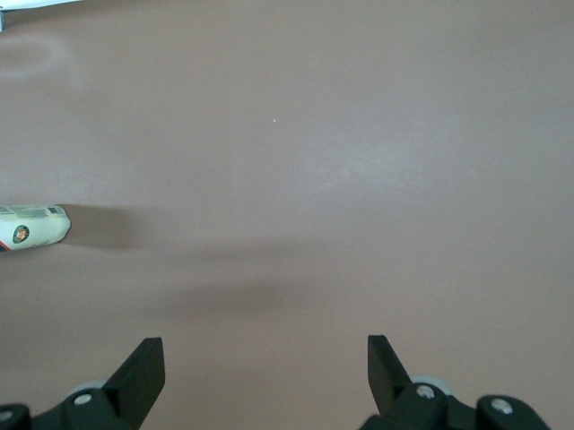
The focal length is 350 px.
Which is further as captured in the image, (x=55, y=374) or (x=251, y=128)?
(x=55, y=374)

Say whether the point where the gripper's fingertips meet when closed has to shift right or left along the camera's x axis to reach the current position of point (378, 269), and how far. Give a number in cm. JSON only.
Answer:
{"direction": "right", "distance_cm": 16.7}

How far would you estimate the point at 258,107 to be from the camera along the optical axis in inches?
23.95

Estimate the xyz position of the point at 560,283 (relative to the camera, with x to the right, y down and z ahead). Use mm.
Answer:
(470, 116, 594)

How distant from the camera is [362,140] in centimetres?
60.1

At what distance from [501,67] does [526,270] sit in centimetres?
34.9

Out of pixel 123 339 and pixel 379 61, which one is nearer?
pixel 379 61

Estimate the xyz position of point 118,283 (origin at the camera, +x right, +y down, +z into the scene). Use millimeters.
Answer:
(-315, 124, 639)

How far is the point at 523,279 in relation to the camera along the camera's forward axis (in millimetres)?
598

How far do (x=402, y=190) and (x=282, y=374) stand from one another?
1.296ft

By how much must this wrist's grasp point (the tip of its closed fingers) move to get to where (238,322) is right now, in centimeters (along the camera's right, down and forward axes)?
(-8.2, 13.3, 46.7)

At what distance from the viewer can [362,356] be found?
0.622 metres

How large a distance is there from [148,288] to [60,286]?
17.1 centimetres

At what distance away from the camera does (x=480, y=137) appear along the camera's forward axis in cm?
58.9

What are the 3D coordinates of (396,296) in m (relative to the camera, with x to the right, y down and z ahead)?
(0.190, 0.143, 0.612)

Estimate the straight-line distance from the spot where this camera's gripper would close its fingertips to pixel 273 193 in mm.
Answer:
462

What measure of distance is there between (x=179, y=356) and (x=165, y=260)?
0.181 meters

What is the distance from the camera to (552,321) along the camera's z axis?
0.599 meters

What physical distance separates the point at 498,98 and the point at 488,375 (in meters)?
0.484

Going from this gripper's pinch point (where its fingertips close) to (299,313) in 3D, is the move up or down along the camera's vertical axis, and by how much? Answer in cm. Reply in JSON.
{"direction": "down", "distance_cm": 11.4}

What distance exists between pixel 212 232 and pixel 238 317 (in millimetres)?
162

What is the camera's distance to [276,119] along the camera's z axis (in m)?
0.608

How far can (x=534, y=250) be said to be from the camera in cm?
59.4

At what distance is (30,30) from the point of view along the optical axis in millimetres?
622
